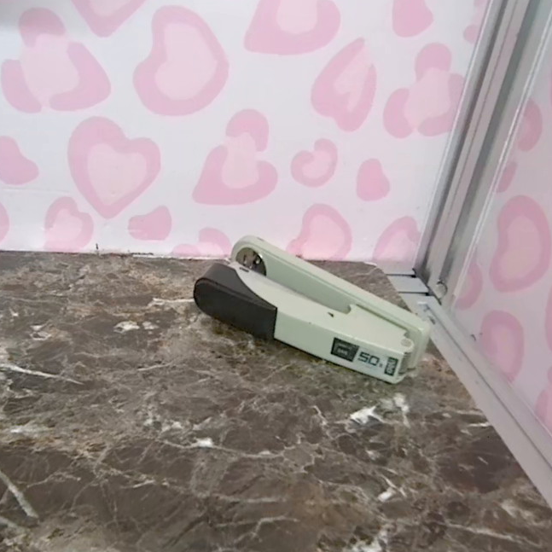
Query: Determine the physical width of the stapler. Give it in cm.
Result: 5.4 cm
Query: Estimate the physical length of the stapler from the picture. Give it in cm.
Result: 14.6 cm
